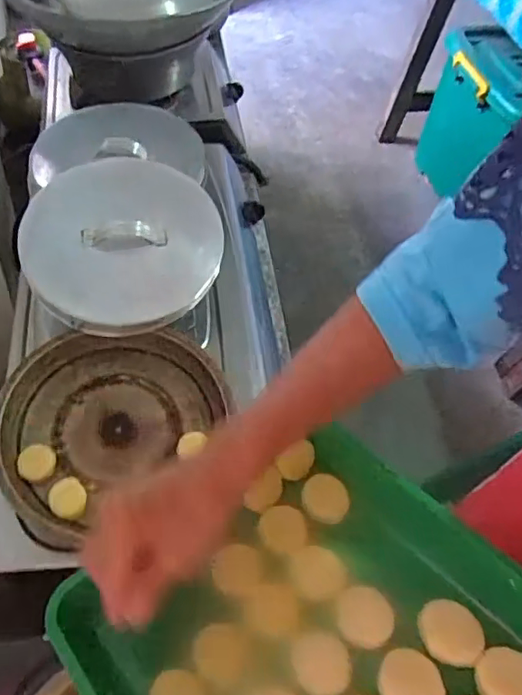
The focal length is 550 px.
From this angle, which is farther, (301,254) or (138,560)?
(301,254)

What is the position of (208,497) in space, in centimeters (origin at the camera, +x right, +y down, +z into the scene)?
(-3.6, 9.7, 35.3)

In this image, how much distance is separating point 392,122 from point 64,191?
4.728 ft

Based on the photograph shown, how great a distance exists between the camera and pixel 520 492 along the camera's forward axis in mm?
594

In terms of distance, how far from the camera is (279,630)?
0.400 meters

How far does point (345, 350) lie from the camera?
15.49 inches

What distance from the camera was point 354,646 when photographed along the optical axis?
393mm

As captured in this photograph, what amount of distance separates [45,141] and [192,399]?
18.24 inches

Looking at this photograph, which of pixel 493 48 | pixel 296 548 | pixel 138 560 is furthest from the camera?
pixel 493 48

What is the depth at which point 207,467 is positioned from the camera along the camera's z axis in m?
0.356

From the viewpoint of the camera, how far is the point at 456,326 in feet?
1.279

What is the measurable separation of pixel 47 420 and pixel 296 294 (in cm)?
97.1

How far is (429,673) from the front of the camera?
374mm

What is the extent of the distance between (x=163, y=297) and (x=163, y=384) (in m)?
0.103

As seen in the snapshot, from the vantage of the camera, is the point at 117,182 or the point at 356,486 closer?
the point at 356,486

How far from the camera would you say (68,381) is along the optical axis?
0.628 metres

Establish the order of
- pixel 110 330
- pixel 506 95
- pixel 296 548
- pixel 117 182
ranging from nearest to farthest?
pixel 296 548
pixel 110 330
pixel 117 182
pixel 506 95

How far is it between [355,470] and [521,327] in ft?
0.654

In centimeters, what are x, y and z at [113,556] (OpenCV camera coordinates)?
(-9.6, 13.4, 34.1)

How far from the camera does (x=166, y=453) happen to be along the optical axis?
1.983 ft

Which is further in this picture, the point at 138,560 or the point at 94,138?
the point at 94,138

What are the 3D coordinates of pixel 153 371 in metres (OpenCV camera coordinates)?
(-0.133, 0.029, 0.647)

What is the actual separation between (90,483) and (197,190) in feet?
1.353
